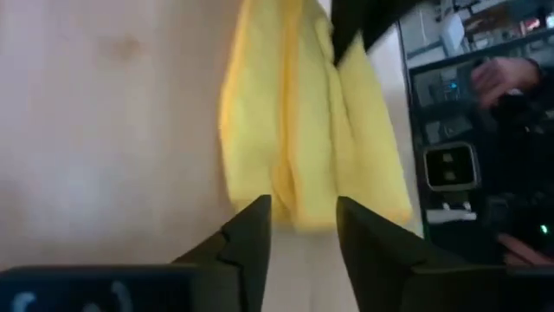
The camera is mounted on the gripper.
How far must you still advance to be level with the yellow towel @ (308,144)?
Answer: Still 6 cm.
